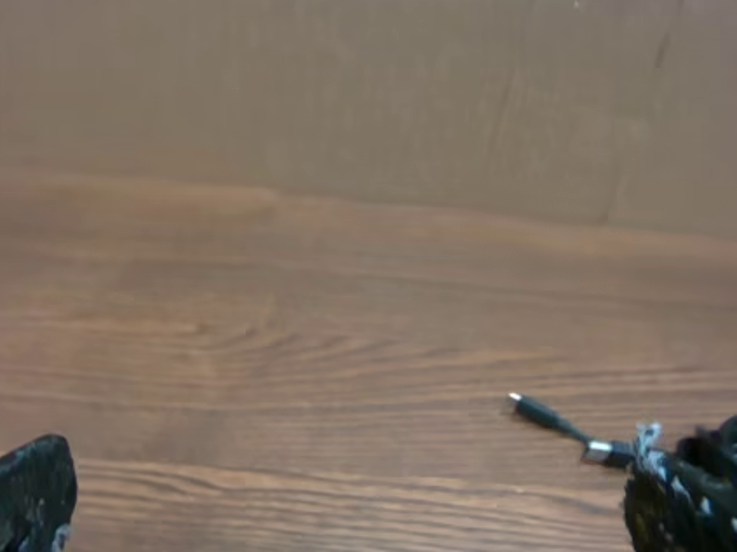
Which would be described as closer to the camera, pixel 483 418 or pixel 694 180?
pixel 483 418

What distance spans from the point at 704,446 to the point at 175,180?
1.744 ft

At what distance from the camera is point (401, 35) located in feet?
1.792

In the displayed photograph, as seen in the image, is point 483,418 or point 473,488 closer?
point 473,488

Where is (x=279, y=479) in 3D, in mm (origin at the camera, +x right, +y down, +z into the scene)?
(-46, 106, 295)

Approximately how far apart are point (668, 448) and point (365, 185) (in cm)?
38.8

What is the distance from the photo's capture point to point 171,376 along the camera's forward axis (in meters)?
0.350

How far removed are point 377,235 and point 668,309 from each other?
26.8 cm

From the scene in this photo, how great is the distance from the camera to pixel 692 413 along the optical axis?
0.380m

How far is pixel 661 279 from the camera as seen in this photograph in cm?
54.3

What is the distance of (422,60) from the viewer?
21.97 inches

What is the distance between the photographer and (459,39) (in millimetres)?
549

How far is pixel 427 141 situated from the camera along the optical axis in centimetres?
59.9

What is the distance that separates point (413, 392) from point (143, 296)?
0.213 m

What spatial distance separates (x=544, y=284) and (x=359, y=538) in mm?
310

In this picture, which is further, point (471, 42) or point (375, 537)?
point (471, 42)

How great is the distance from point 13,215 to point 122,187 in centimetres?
10.8

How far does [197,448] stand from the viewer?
1.003 feet

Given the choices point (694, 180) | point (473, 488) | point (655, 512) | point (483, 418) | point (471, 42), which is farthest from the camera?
point (694, 180)

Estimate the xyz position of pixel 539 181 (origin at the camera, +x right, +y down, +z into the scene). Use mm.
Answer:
(187, -103, 624)

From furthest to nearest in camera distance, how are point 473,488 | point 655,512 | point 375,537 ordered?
point 473,488 > point 375,537 > point 655,512

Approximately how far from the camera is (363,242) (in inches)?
20.99

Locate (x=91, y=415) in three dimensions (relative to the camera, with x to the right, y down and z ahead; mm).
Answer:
(-156, 79, 316)
